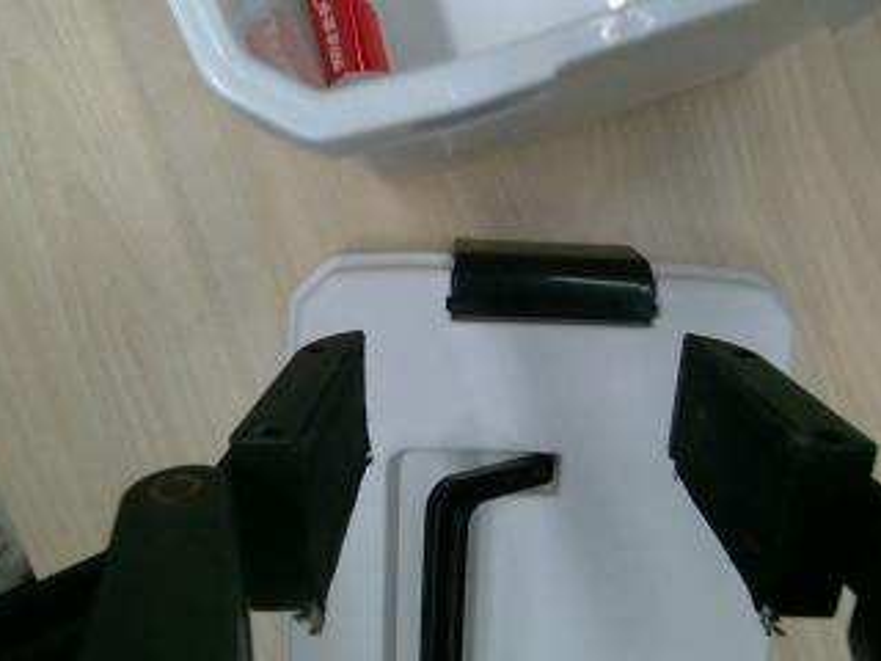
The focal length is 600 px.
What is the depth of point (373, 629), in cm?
21.1
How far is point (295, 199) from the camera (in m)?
0.22
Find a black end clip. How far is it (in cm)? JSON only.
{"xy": [554, 285], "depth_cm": 19.6}
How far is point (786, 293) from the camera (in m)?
0.23
